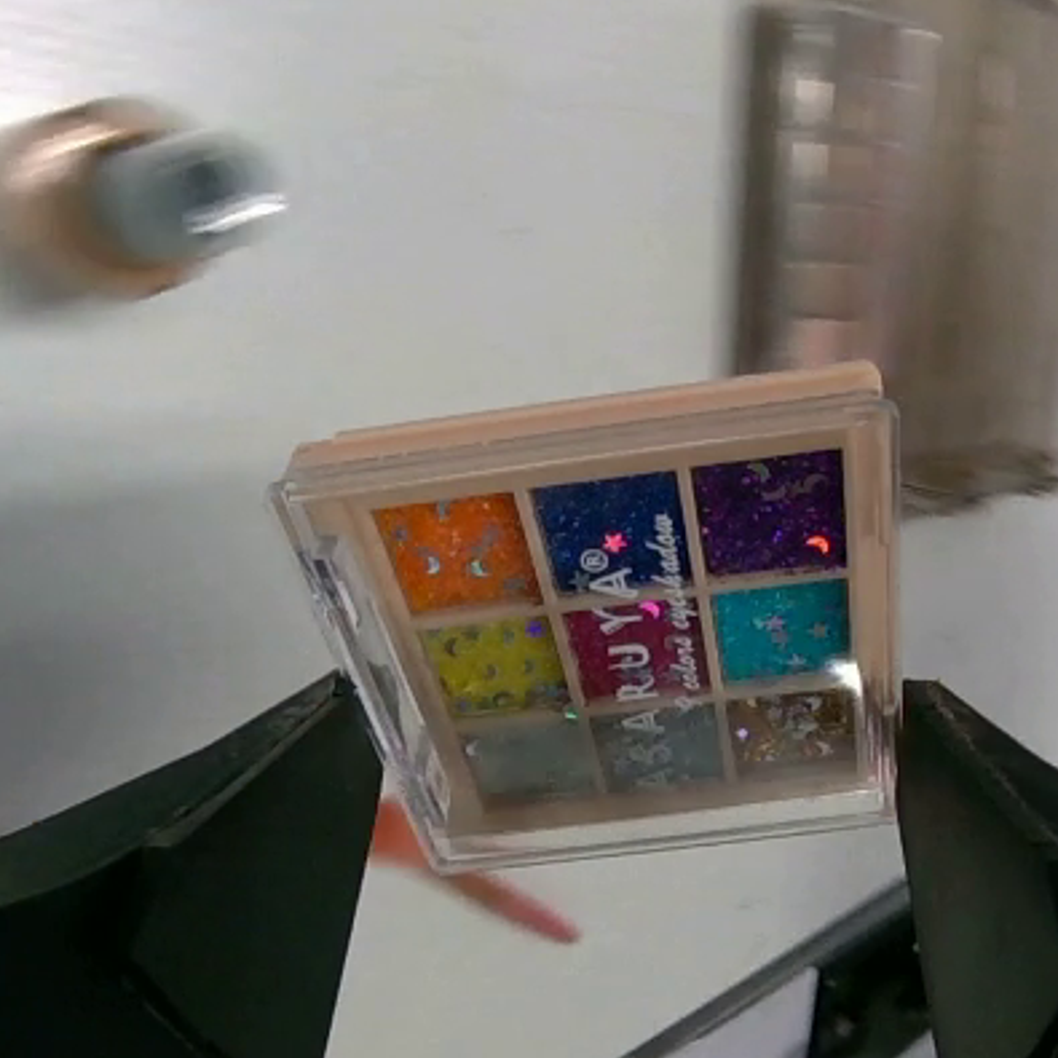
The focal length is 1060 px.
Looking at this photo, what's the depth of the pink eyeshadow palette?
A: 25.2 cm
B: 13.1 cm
B
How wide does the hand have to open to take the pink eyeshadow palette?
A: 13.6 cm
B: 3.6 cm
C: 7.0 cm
C
